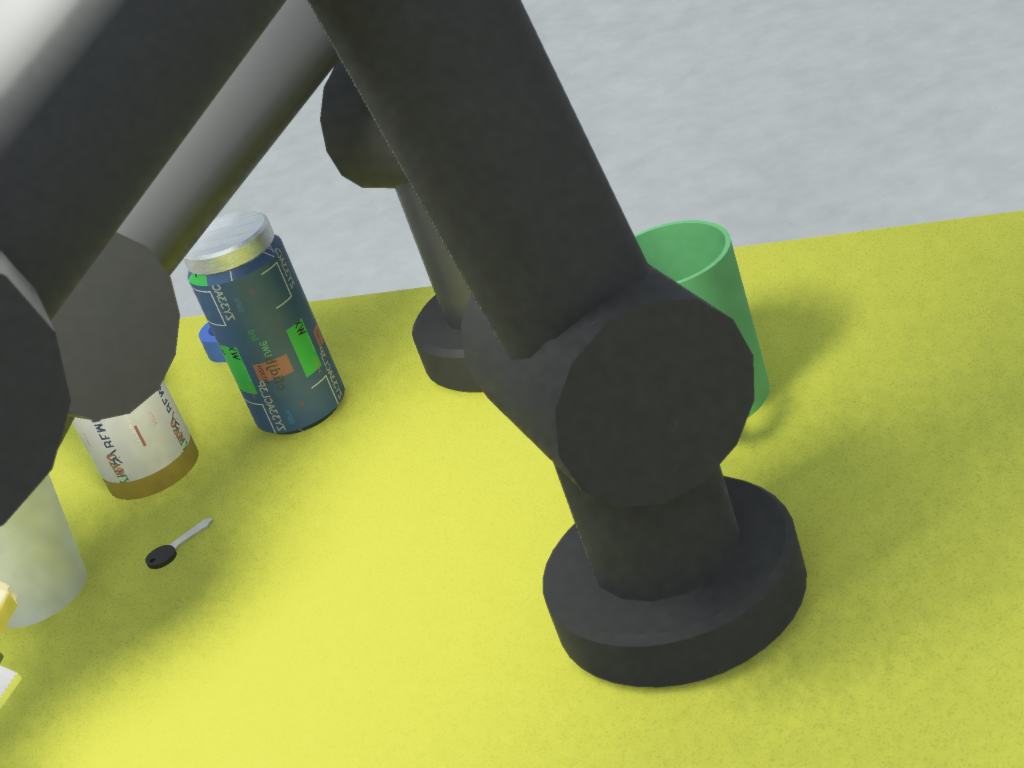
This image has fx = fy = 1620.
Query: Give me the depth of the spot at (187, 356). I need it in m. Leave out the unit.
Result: 1.267
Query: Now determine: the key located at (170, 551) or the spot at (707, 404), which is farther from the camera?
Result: key located at (170, 551)
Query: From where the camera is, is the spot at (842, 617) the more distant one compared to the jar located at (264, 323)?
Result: no
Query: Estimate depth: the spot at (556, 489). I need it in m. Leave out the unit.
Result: 0.962
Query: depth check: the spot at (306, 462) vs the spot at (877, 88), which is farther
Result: spot at (877, 88)
